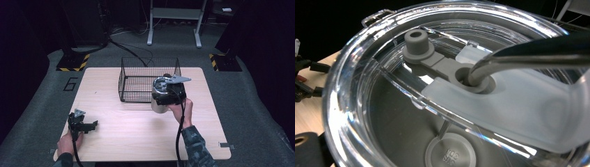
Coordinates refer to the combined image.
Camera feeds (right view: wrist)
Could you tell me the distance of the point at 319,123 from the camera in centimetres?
32.1

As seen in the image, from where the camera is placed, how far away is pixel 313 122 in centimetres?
32.3

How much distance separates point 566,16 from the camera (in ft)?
5.613

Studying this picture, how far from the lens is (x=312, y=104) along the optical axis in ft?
1.144

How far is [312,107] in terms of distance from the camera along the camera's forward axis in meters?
0.345

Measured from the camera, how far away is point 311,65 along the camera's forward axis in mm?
377

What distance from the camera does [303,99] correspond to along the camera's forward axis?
356mm
